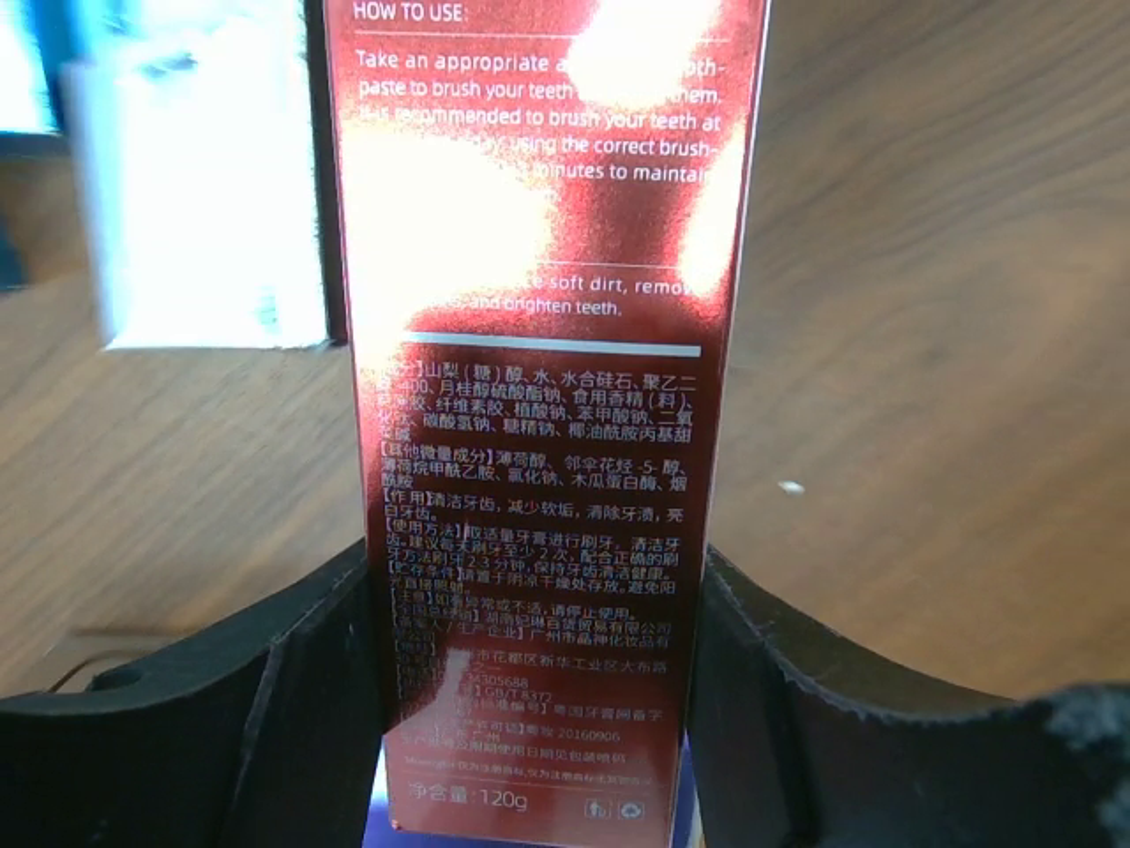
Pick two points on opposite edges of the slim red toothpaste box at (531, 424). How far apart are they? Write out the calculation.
Physical span ≈ 5.5 cm
Endpoints: (359, 424), (717, 424)
Apparent span = 717 − 359 = 358 px
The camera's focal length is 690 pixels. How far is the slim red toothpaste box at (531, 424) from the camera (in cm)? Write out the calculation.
Depth = focal length × physical span / apparent span = 690 × 5.5 / 358 = 10.6 cm
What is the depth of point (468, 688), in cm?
12.0
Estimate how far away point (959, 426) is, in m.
0.195
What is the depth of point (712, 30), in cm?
8.6
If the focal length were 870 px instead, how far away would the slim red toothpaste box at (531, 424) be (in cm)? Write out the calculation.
Depth = focal length × physical span / apparent span = 870 × 5.5 / 358 = 13.4 cm
